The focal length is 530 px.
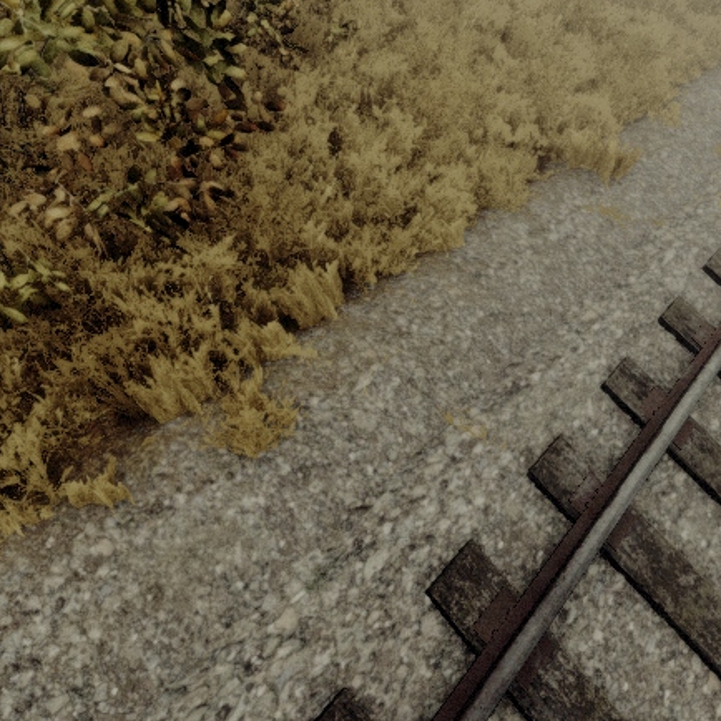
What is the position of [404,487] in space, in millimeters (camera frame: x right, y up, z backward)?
(270, -777, -3378)

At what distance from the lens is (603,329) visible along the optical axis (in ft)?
14.4

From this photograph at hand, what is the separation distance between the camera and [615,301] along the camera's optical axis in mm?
4600

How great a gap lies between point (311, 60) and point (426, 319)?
3290 mm

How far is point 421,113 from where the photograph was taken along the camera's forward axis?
212 inches

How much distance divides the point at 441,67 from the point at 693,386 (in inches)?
167

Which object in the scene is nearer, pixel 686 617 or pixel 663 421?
pixel 686 617

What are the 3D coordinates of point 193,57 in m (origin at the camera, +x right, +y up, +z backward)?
(-0.78, 1.42, -2.37)

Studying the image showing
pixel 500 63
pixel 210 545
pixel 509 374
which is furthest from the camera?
pixel 500 63

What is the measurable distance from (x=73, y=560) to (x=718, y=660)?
3.69 meters

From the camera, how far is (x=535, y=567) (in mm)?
3300

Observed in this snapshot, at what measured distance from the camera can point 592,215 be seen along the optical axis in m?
5.23

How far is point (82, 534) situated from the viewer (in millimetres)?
2858

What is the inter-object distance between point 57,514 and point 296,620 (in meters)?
1.42

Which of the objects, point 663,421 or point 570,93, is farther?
point 570,93

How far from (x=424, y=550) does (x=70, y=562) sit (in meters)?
1.89

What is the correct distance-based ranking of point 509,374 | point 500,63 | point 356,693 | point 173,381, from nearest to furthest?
point 356,693
point 173,381
point 509,374
point 500,63

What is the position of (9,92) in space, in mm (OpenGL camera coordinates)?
(-2837, 2170, -4083)

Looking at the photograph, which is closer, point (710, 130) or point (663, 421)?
point (663, 421)

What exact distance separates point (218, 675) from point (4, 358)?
7.76 feet

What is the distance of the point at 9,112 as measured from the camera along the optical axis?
146 inches

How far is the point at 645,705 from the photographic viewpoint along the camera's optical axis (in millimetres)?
3136

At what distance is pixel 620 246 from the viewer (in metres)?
5.12
